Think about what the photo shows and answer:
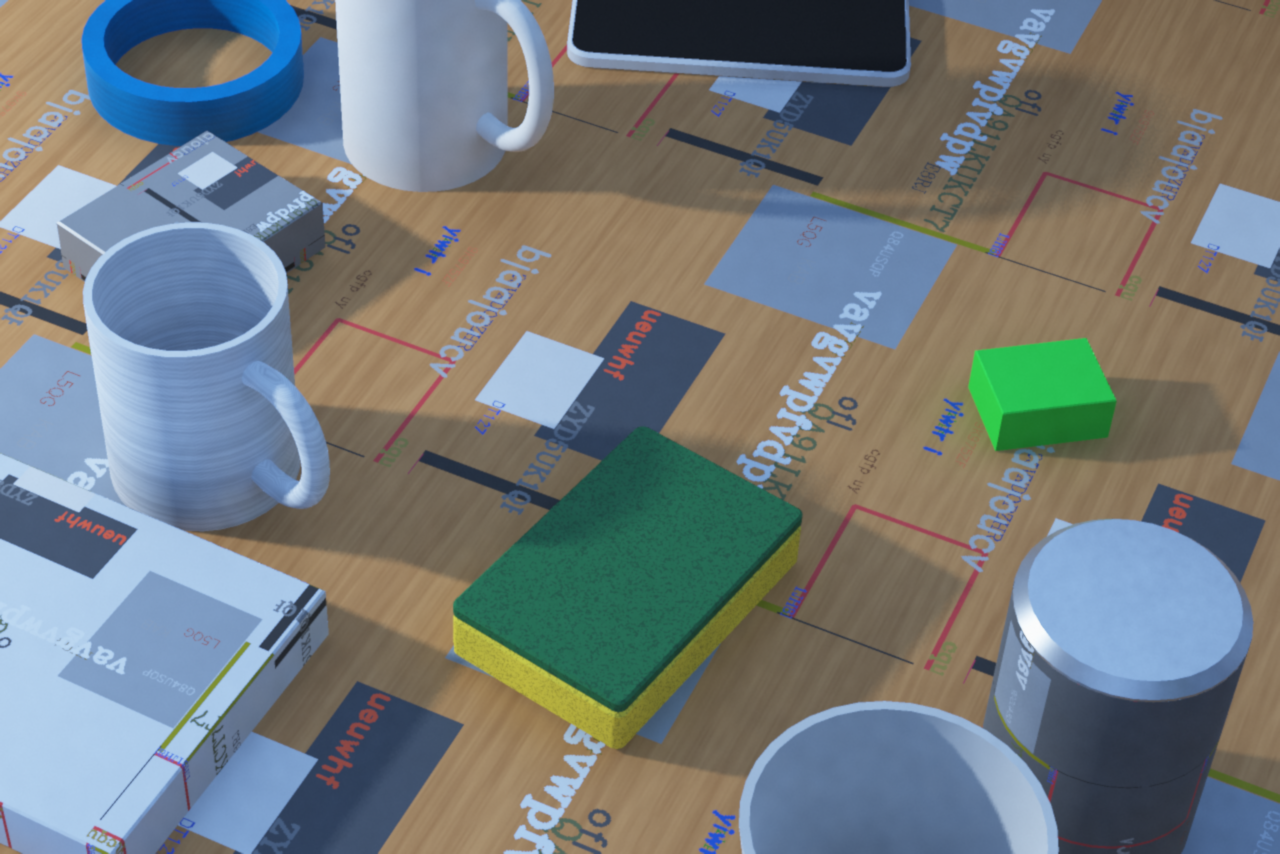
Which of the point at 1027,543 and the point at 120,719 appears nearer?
the point at 120,719

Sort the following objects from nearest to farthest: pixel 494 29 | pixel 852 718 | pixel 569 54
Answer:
pixel 852 718 → pixel 494 29 → pixel 569 54

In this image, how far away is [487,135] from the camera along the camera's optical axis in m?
1.06

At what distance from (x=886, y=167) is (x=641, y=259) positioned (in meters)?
0.12

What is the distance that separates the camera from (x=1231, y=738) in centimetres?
88.3

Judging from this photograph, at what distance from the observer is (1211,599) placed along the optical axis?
0.78 m

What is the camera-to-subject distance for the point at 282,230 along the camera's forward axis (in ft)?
3.34

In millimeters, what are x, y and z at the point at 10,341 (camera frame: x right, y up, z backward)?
(-248, 34, -1000)

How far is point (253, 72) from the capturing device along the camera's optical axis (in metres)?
1.09

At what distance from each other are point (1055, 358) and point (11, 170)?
445 millimetres

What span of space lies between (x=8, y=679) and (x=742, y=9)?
49.2cm

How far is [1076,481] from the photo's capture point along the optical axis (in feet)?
3.18

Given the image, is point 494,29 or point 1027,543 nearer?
point 1027,543

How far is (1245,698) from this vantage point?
2.939 feet

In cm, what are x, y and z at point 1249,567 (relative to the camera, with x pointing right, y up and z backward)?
(22.6, -5.2, -94.1)

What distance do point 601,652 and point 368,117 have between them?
299 millimetres

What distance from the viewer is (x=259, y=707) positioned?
86.6 centimetres
